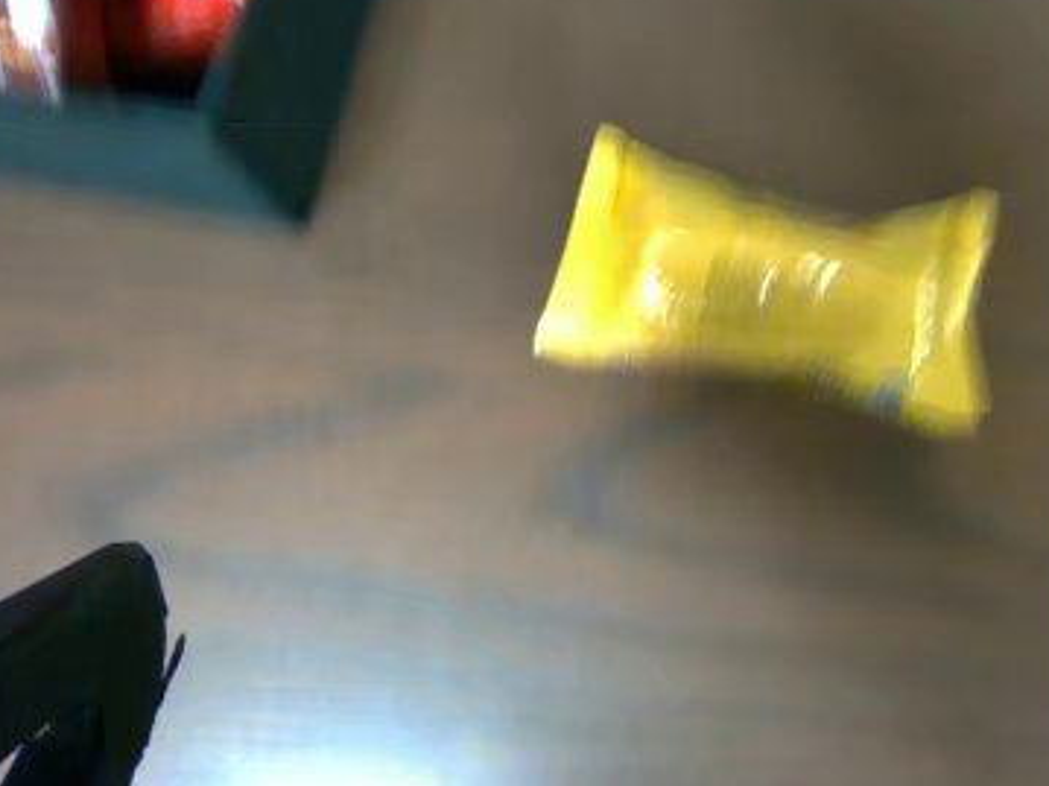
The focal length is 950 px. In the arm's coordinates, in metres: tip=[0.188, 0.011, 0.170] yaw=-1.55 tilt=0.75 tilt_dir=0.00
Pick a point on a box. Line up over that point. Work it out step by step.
Box: at (226, 153)
Where the gripper would land: (597, 593)
Error right in the picture: about -0.094 m
Error up in the picture: about 0.102 m
Picture right, in the arm's axes = (cos(yaw), sin(yaw)) = (cos(-1.55), sin(-1.55)) = (0.021, -1.000)
Picture up, in the arm's axes = (-sin(yaw), cos(yaw)) = (1.000, 0.021)
Move = error right * picture right + error up * picture up = -0.094 * (0.021, -1.000) + 0.102 * (1.000, 0.021) = (0.100, 0.096) m
New position = tip + move = (0.188, 0.011) + (0.100, 0.096) = (0.288, 0.107) m
Length of the move = sqrt(0.100^2 + 0.096^2) = 0.139 m
Lined up before moving (within 0.02 m)? 0.139 >= 0.02, so no
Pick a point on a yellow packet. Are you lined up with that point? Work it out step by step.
Yellow packet: at (714, 281)
Where the gripper would land: (597, 593)
Error right in the picture: about 0.032 m
Error up in the picture: about 0.084 m
Picture right, in the arm's axes = (cos(yaw), sin(yaw)) = (cos(-1.55), sin(-1.55)) = (0.021, -1.000)
Picture up, in the arm's axes = (-sin(yaw), cos(yaw)) = (1.000, 0.021)
Move = error right * picture right + error up * picture up = 0.032 * (0.021, -1.000) + 0.084 * (1.000, 0.021) = (0.085, -0.030) m
New position = tip + move = (0.188, 0.011) + (0.085, -0.030) = (0.273, -0.019) m
Length of the move = sqrt(0.085^2 + (-0.030)^2) = 0.090 m
Lined up (within 0.02 m)? 0.090 >= 0.02, so no
